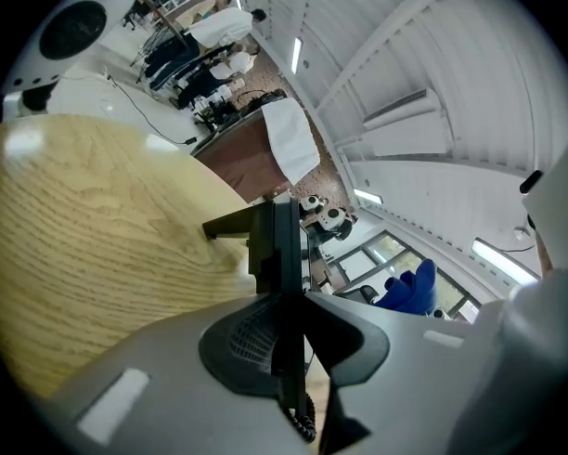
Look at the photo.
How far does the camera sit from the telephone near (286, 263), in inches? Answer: 4.0
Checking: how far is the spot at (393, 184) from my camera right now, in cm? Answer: 251.2
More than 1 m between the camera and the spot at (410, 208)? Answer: yes
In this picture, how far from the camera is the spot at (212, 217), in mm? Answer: 188
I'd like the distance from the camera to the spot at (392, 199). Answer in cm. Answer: 285.5
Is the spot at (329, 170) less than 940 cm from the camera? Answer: yes
